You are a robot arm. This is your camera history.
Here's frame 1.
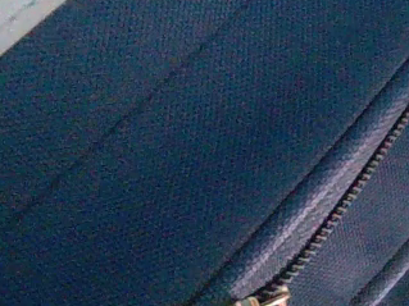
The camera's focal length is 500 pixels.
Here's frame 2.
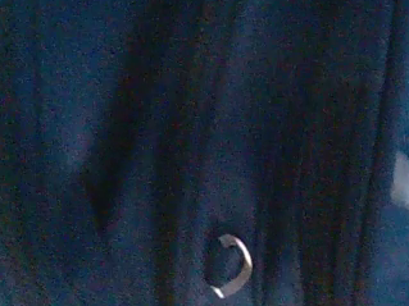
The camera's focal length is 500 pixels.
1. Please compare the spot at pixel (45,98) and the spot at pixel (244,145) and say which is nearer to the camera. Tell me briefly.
The spot at pixel (244,145), by the look of it.
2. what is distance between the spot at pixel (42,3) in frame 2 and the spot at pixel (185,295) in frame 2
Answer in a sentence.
It's about 0.090 m.
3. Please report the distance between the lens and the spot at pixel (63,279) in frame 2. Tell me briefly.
0.150 m from the camera.
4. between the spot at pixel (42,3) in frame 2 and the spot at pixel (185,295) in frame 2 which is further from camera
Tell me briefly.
The spot at pixel (42,3) in frame 2.
